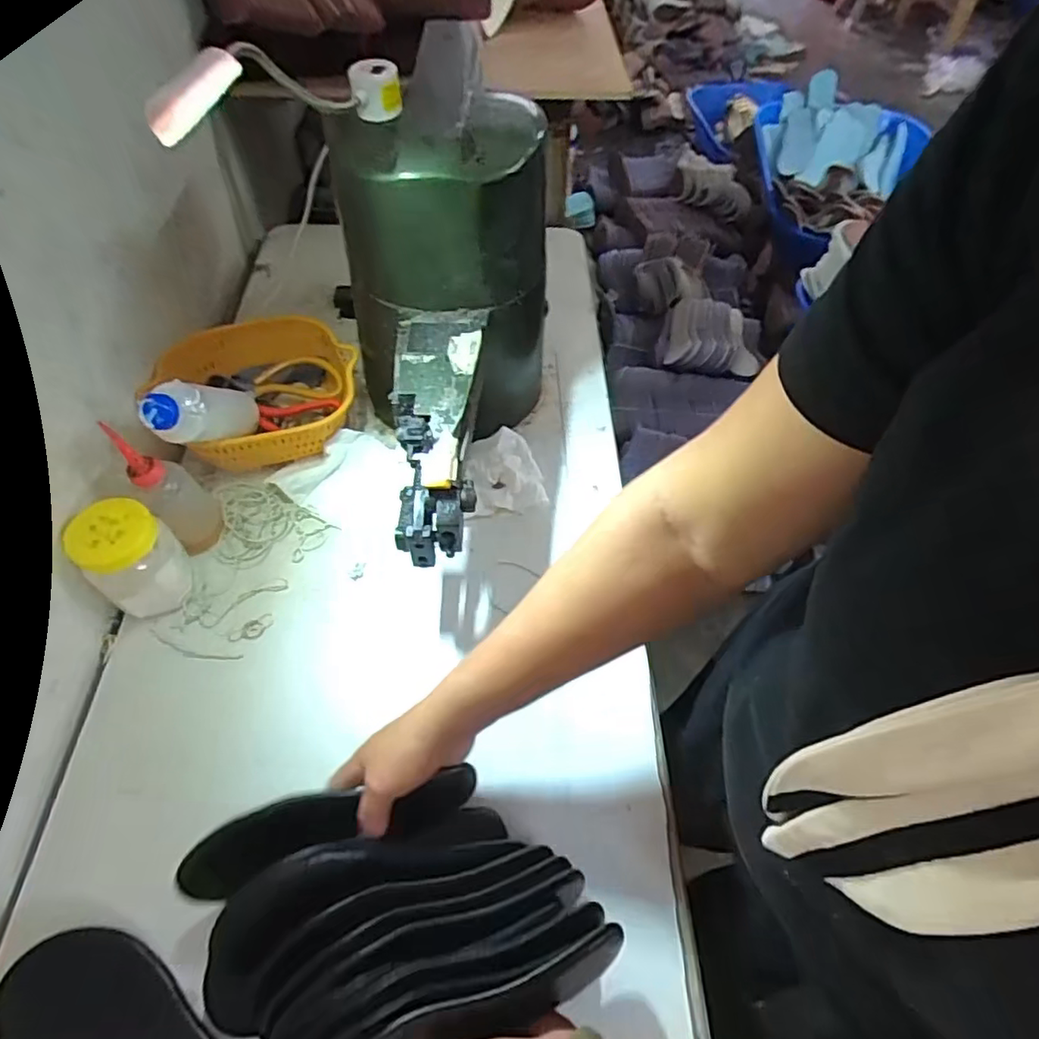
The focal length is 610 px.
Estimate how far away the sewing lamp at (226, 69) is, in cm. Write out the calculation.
Endpoints: (146, 104), (398, 75)
True size ≈ 17.0 cm
Apparent size = √((398 − 146)² + (104 − 75)²) = 254 px
Depth = focal length × true size ÷ apparent size = 610 × 17.0 ÷ 254 = 40.8 cm
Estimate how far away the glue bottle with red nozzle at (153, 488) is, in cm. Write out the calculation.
Endpoints: (98, 421), (215, 544)
True size ≈ 16.9 cm
Apparent size = √((215 − 98)² + (544 − 421)²) = 170 px
Depth = focal length × true size ÷ apparent size = 610 × 16.9 ÷ 170 = 60.6 cm
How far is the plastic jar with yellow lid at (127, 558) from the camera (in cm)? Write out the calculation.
Endpoints: (82, 509), (180, 607)
True size ≈ 13.3 cm
Apparent size = √((180 − 82)² + (607 − 509)²) = 139 px
Depth = focal length × true size ÷ apparent size = 610 × 13.3 ÷ 139 = 58.4 cm
